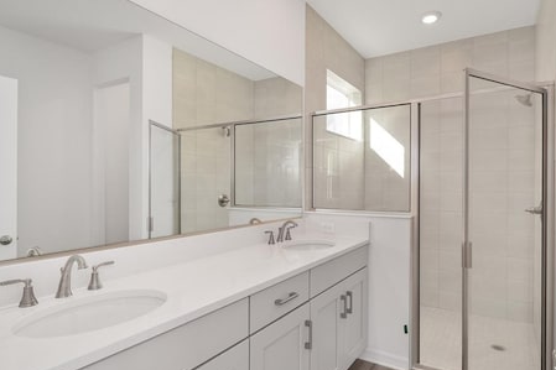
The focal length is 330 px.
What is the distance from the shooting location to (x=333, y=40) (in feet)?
10.1

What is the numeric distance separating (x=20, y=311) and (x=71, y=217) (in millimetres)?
362

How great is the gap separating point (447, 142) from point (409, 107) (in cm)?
93

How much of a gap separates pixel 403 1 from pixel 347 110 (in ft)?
3.15

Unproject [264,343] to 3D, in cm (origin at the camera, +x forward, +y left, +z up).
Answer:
(130, 5, -62)

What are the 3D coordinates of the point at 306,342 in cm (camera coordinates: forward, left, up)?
(156, -14, -75)

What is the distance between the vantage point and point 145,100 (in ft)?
5.26

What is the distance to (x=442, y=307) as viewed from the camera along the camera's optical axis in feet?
9.44

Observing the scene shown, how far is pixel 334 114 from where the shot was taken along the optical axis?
2.65 meters

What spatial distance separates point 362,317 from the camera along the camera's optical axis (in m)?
2.21

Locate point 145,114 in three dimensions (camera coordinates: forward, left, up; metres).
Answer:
(1.60, 0.59, 0.32)

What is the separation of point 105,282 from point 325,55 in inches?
97.3

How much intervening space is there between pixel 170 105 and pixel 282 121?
94 cm

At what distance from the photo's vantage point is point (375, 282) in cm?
227

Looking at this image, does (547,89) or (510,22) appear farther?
(510,22)

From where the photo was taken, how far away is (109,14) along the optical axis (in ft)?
4.82

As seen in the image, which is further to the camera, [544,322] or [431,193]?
[431,193]

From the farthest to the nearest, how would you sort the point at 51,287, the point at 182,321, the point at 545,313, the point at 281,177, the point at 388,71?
the point at 388,71 → the point at 281,177 → the point at 545,313 → the point at 51,287 → the point at 182,321

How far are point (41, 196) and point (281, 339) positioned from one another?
1055mm

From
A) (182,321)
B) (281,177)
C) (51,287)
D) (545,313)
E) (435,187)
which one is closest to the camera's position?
(182,321)

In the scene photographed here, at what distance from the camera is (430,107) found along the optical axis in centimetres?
295

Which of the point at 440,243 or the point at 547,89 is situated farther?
the point at 440,243

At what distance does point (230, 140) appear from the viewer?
209 centimetres
